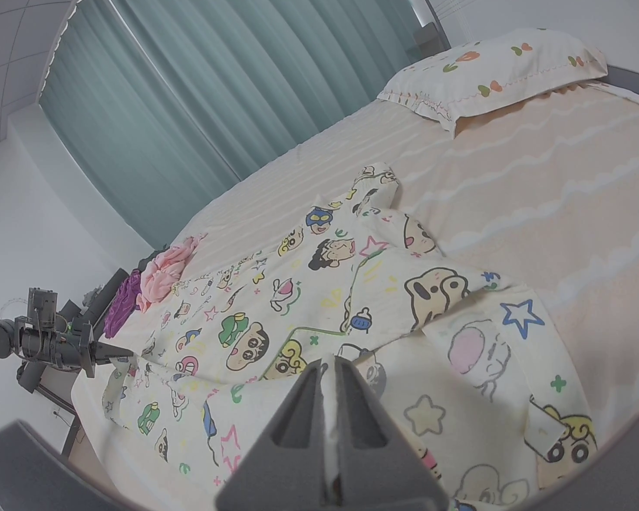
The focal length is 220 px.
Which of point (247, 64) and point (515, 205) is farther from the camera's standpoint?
point (247, 64)

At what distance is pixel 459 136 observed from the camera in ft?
0.942

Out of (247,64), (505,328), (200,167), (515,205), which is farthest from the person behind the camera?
(200,167)

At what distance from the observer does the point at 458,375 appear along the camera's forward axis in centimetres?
10.0

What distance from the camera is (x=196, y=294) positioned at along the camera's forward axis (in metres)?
0.414

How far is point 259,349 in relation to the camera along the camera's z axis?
21.0cm

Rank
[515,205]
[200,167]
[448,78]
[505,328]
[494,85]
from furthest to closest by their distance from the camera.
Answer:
1. [200,167]
2. [448,78]
3. [494,85]
4. [515,205]
5. [505,328]

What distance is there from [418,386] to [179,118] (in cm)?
202.6

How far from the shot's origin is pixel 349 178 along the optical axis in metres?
0.400

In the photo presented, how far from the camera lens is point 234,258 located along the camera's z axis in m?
0.434

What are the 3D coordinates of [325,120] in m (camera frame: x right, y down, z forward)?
(0.039, -0.891, 1.339)

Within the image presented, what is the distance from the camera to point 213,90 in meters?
1.240

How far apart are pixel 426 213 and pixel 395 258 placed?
88 mm

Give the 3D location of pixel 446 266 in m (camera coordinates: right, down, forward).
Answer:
(0.082, 0.008, 0.133)

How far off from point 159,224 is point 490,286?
8.910 feet

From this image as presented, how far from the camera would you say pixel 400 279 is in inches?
5.75

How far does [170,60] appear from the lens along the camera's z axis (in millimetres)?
1077

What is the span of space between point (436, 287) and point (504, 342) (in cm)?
5.1

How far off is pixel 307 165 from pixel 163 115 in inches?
62.44

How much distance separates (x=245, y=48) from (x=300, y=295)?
5.356ft

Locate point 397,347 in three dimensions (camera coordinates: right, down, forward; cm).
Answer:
(4.9, 5.8, 13.2)

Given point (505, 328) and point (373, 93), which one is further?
point (373, 93)

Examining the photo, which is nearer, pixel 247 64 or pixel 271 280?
pixel 271 280
